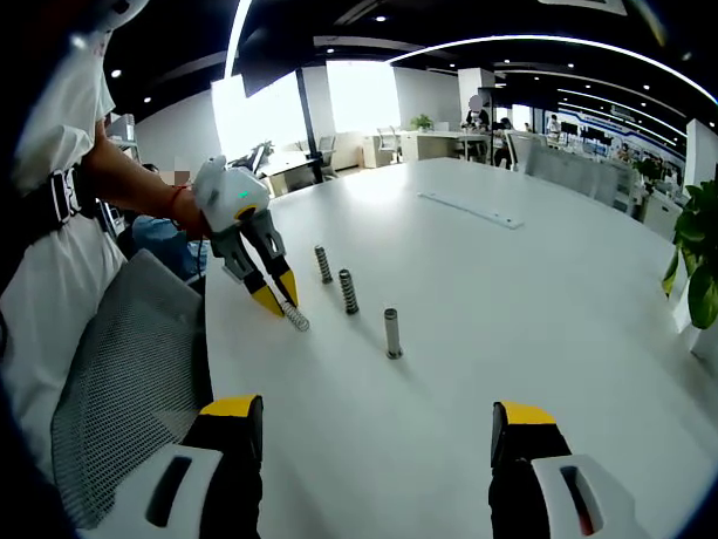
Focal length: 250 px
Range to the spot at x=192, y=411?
19.7 centimetres.
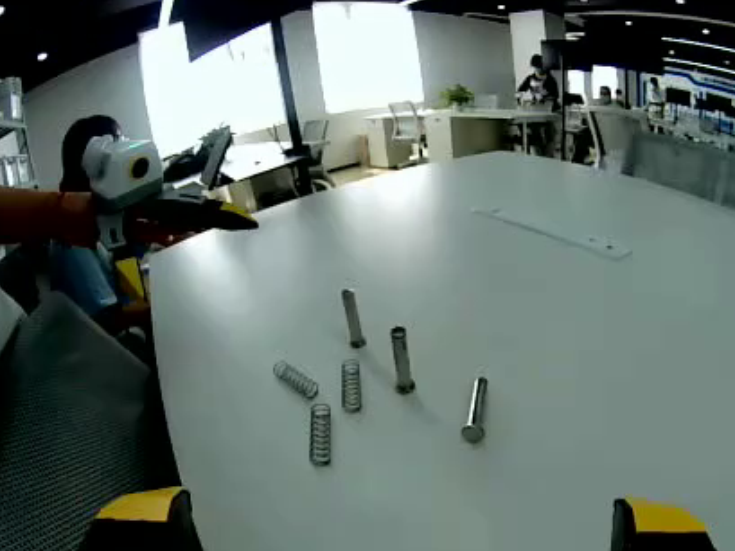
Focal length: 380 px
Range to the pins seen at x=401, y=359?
28.6 centimetres.
